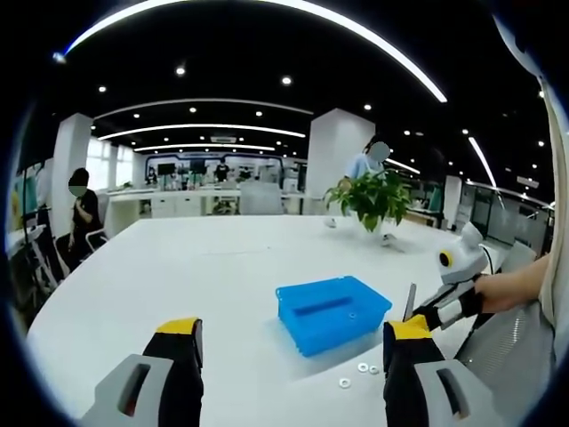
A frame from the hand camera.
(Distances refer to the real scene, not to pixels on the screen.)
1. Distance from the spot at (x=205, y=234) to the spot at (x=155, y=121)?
188 inches
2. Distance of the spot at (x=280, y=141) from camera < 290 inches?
Yes
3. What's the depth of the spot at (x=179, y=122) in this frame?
139 inches
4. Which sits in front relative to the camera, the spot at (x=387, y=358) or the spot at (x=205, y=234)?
The spot at (x=387, y=358)
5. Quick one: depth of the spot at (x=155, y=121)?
121 inches
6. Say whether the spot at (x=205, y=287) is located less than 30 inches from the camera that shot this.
Yes
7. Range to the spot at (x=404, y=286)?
17 inches
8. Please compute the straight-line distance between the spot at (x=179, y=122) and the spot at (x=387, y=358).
213 inches
